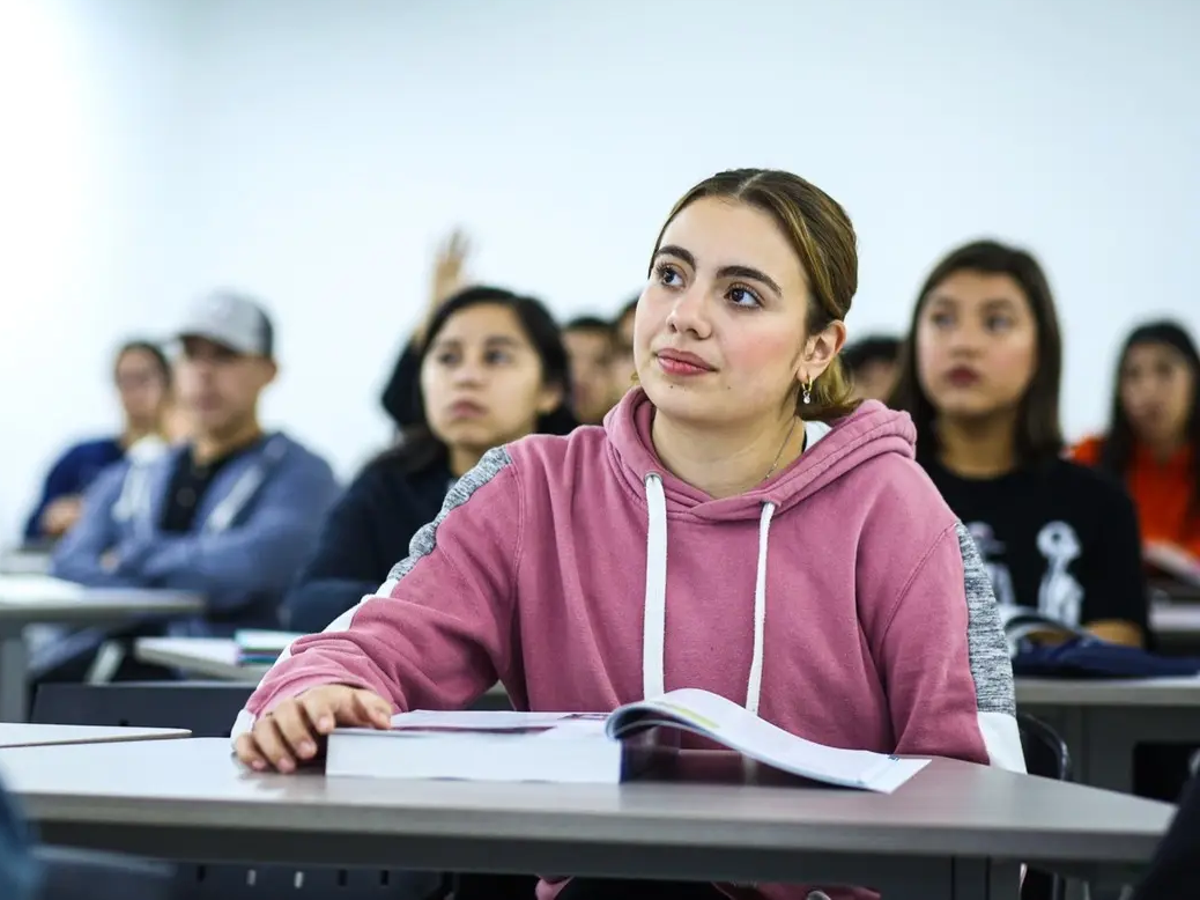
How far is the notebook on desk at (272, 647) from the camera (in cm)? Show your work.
Edges: (233, 636), (303, 635)
Real span ≈ 10.7 cm
Span in the image = √((303 - 233)² + (636 - 635)²) = 70 px
Focal length ≈ 1830 px
Distance = focal length · real span / span in the image = 1830 · 10.7 / 70 = 279.7 cm
